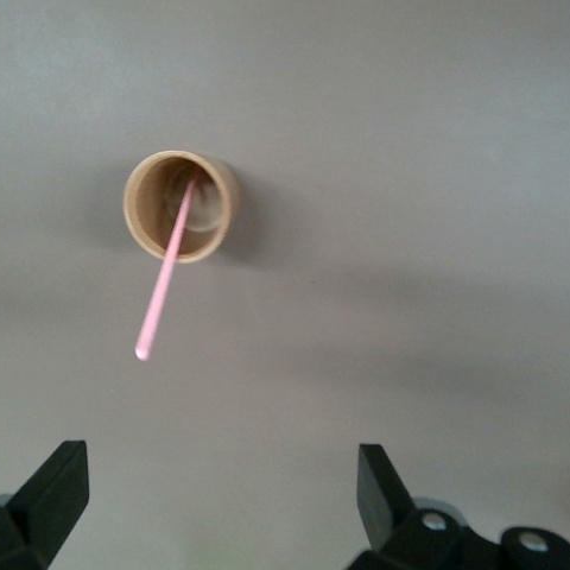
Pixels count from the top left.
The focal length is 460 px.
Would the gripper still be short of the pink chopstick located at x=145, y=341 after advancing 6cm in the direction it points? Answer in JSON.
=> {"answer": true}
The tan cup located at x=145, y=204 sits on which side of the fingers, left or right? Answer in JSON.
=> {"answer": "left"}
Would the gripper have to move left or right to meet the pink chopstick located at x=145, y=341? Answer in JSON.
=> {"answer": "left"}
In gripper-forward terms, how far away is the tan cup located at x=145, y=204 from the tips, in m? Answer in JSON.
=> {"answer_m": 0.229}
